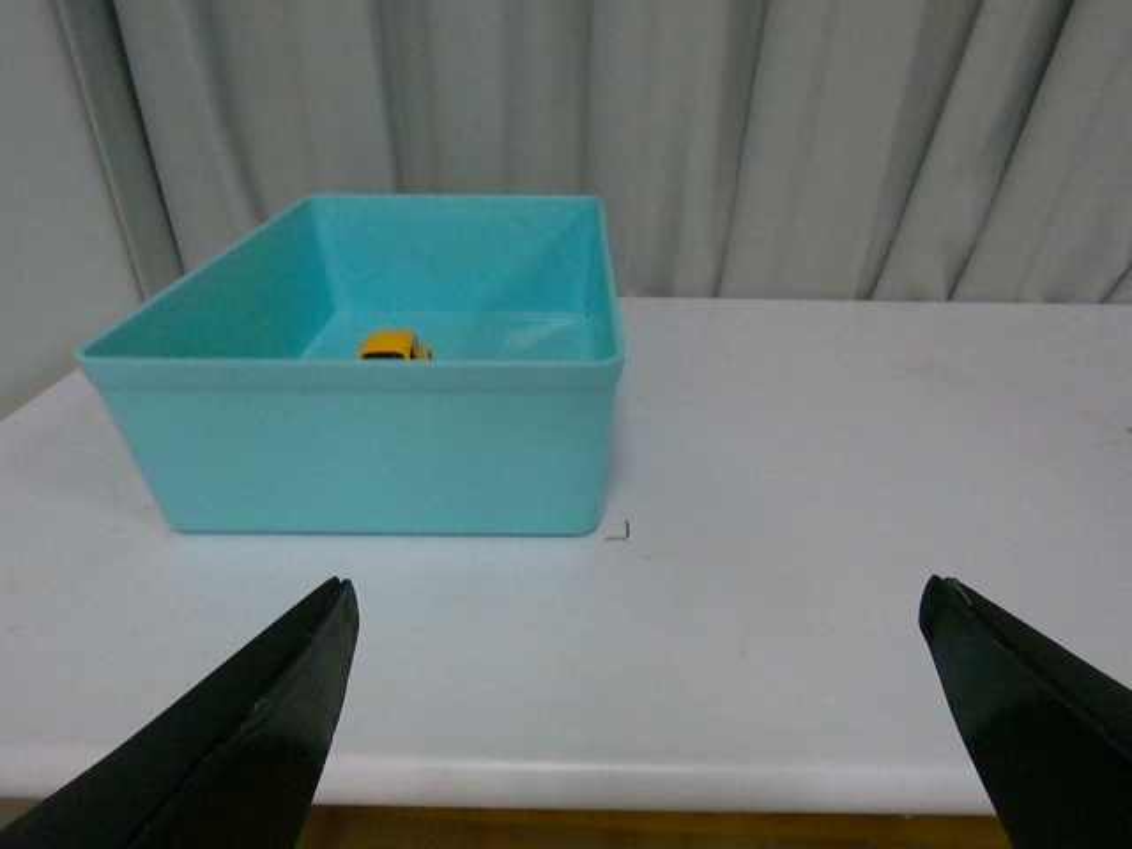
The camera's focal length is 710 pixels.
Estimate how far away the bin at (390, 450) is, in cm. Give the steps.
Real span ≈ 23.8 cm
Edges: (80, 362), (621, 366)
Span in the image = sqrt((621 - 80)^2 + (366 - 362)^2) = 541 px
Depth = focal length * real span / span in the image = 710 * 23.8 / 541 = 31.2 cm
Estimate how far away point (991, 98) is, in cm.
55.3
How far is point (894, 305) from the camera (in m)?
0.660
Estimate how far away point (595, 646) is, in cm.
30.6
